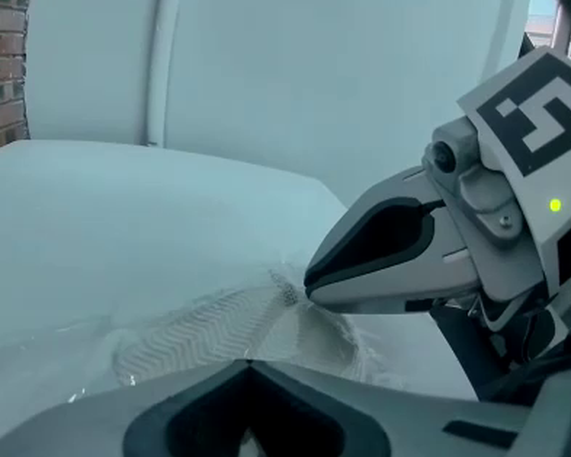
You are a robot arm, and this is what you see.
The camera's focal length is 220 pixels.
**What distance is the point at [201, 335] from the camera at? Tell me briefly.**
I'd say 12.0 cm.

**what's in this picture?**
a grey robot gripper is reaching toward a pale, zigzag-textured item in clear, shiny wrapping on a white surface.

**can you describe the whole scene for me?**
a grey gripper with black-lined jaws and a black and white square marker comes in from the right, over a pale surface with a see-through, crinkly item on it. part of another gripper shows along the bottom edge. behind it all there's a plain pale backdrop, with a bit of brick at the left.

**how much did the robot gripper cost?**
can't tell from the photo.

